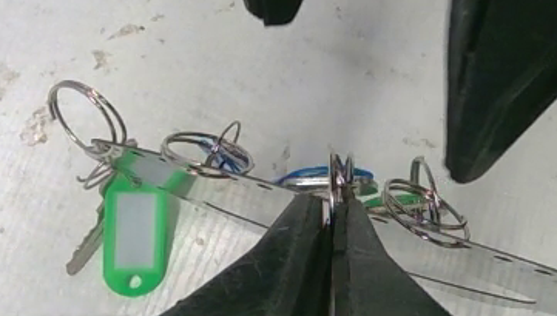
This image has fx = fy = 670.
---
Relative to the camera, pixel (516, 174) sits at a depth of 10.7 in.
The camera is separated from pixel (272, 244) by 4.4 in.
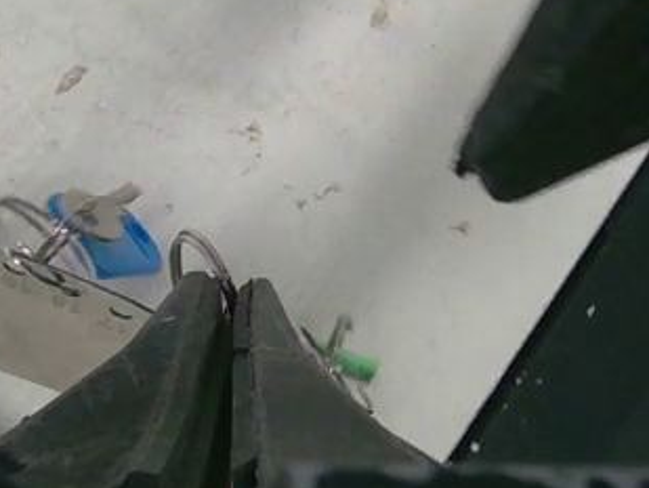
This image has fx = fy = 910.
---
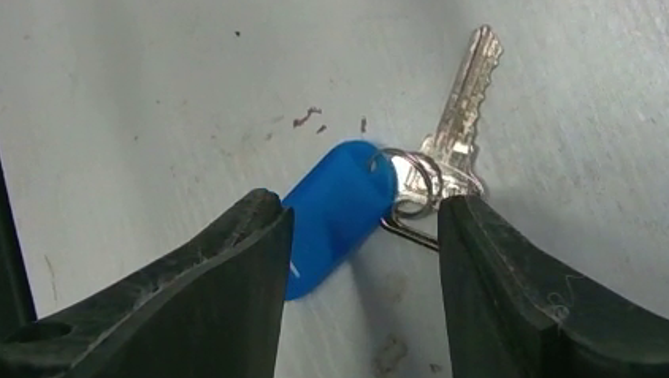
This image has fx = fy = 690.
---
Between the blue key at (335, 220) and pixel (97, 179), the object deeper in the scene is pixel (97, 179).
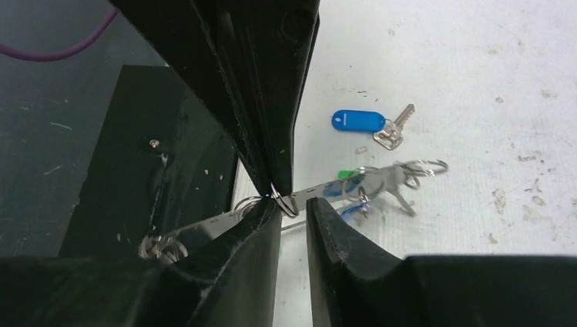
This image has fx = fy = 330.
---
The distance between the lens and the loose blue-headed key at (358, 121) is 12.1 in.
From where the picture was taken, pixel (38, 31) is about 14.8 in away.
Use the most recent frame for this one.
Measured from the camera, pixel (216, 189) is 11.6 in away.
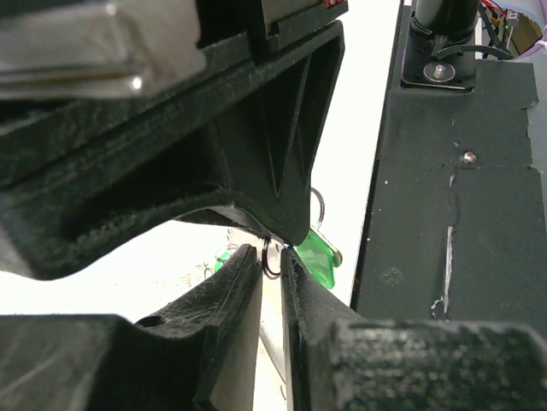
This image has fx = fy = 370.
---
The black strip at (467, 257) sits 10.9 in from the camera.
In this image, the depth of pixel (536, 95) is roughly 13.7 in.
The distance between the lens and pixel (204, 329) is 2.6 in.
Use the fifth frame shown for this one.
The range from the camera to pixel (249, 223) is 3.9 in.
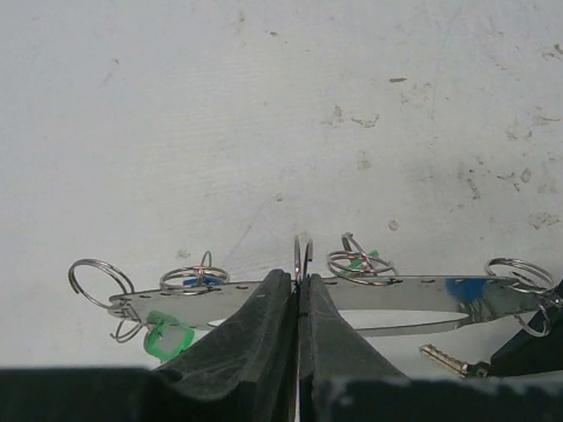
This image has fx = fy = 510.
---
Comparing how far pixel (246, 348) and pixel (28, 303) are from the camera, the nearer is pixel (246, 348).
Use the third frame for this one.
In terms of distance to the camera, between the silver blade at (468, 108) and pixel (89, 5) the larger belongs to pixel (89, 5).
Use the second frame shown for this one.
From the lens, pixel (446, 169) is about 11.2 in away.
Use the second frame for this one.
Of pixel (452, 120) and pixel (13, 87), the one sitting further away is pixel (452, 120).
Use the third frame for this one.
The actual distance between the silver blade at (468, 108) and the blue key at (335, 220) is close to 1.6 in.
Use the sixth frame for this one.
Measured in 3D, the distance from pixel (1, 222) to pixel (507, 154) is 13.5 in.
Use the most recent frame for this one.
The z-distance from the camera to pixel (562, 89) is 14.1 in.
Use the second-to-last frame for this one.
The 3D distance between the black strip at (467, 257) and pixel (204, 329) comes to 10.4 in.
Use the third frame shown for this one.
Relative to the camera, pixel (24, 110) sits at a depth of 8.8 in.
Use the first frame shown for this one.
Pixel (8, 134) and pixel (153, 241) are 3.0 in apart.
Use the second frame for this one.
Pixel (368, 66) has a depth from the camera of 11.0 in.
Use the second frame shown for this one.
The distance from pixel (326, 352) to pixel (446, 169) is 2.7 in.
